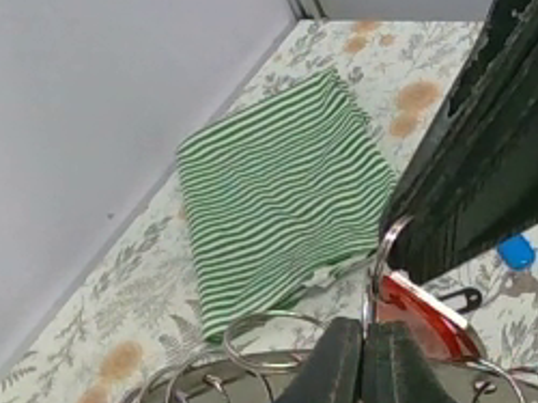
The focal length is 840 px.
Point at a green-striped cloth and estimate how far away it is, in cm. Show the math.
Pixel: (285, 182)
Edges: (192, 240), (379, 153)
Apparent size = √((379 − 192)² + (240 − 153)²) = 206 px
True size ≈ 18.7 cm
Distance = focal length × true size / apparent size = 840 × 18.7 / 206 = 76.3 cm
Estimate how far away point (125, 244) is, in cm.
80.6
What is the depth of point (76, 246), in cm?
81.7
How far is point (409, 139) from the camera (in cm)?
76.6
